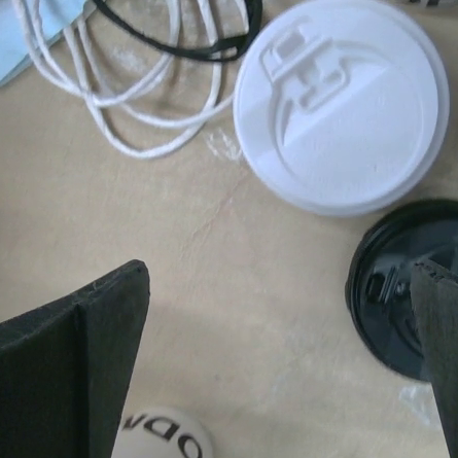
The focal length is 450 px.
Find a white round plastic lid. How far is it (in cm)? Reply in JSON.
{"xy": [341, 95], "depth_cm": 17.8}
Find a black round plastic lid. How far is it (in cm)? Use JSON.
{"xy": [447, 232], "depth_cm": 20.1}
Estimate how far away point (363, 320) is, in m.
0.21
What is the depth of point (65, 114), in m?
0.25
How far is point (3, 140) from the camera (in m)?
0.26
